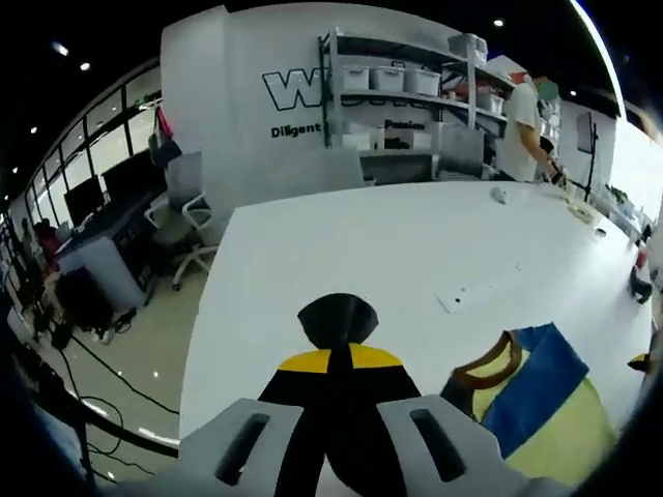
[request] Pick the farther one: point (172, 179) or point (409, 191). Tell me briefly.
[reply] Point (172, 179), I'd say.
[request] What's the camera depth reading for point (464, 288)? Answer in a sentence.
[reply] Point (464, 288) sits about 36.9 cm away.
[request] Judging from the image, how far is point (409, 191) from point (492, 391)? Tell me briefly.
[reply] roughly 74.3 cm
[request] Point (375, 361) is less than 4.5 cm from camera, true?
[reply] no
[request] Tell me the distance from the viewpoint to point (492, 391). Answer in a sentence.
[reply] That's 19.2 cm.
[request] Compare the depth of point (337, 264) and point (345, 342); which is closer to the camera? Tell me briefly.
[reply] Closer: point (345, 342)
